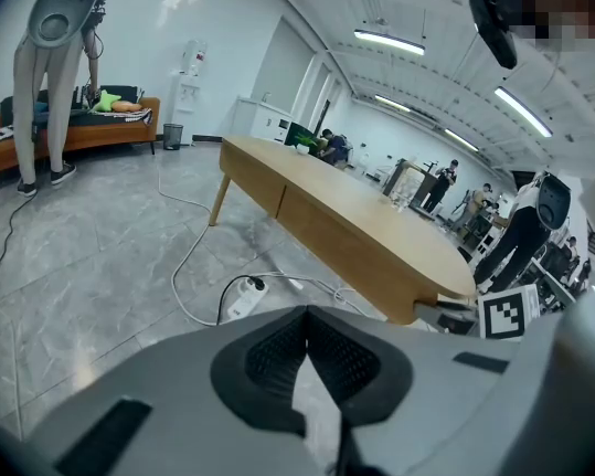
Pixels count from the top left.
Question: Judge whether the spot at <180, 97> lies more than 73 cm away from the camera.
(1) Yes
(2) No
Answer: 1

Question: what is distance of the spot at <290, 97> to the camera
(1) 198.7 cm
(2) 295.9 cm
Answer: 2

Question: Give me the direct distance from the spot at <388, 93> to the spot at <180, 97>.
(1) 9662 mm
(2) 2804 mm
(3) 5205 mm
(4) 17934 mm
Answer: 3

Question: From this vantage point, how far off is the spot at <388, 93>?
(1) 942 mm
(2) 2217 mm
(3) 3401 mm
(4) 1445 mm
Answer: 3

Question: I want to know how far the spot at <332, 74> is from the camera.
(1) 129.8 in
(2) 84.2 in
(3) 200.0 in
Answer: 1

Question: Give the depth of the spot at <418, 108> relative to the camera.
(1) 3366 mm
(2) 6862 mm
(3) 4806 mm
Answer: 1

